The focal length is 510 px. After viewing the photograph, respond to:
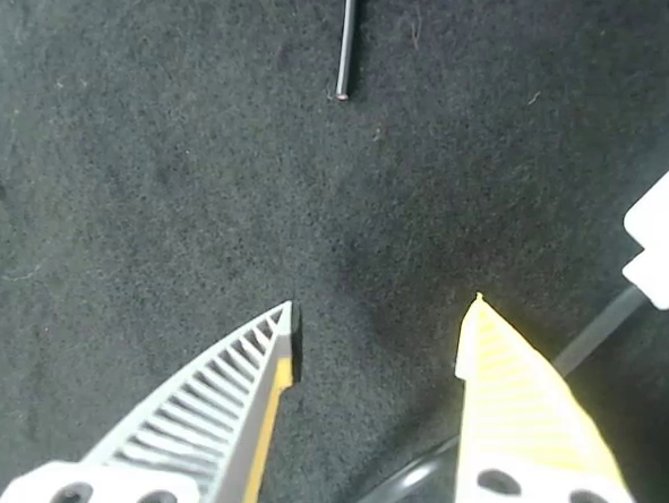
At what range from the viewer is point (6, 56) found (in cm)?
16.1

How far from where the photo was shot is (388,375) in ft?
0.462

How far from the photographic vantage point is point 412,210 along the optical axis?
0.440ft

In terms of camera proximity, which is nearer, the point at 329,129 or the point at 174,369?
the point at 329,129

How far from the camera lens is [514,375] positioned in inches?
3.85

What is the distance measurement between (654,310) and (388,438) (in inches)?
2.88

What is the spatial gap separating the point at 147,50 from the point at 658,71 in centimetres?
13.2

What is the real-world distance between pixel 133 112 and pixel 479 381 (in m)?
0.121

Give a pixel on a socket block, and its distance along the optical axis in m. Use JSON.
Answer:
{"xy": [666, 239], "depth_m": 0.108}

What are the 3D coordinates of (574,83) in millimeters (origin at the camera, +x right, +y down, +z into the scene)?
(56, -39, 121)

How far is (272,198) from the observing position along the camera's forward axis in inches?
5.65

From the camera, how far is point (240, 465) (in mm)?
85

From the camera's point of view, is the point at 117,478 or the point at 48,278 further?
the point at 48,278

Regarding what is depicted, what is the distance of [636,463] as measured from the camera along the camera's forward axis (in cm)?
12.6

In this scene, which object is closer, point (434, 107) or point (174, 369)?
point (434, 107)

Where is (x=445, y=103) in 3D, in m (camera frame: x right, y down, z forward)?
(0.028, -0.037, 0.129)

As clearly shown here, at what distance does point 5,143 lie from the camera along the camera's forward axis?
0.165 m

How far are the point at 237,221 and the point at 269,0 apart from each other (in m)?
0.061
